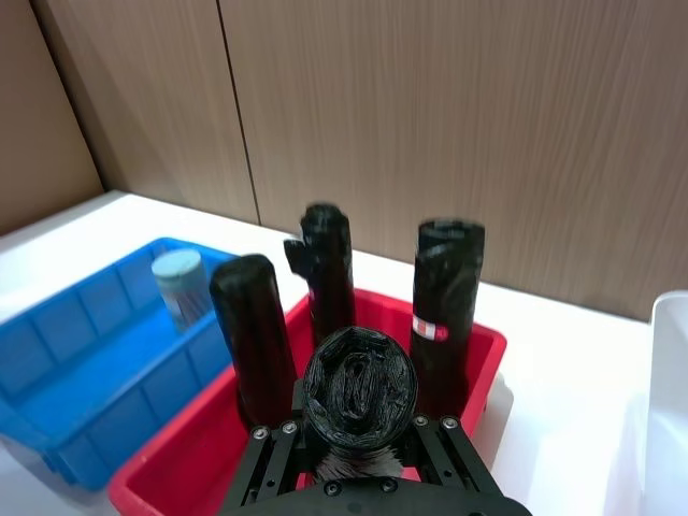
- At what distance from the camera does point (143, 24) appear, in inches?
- 22.6 in.
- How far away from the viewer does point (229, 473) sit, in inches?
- 12.5 in.
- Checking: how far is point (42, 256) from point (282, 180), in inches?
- 15.0 in.
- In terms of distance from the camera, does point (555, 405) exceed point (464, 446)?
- Yes.
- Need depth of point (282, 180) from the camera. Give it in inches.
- 23.3 in.
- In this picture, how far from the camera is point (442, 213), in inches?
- 19.2 in.
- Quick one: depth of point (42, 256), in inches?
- 24.7 in.
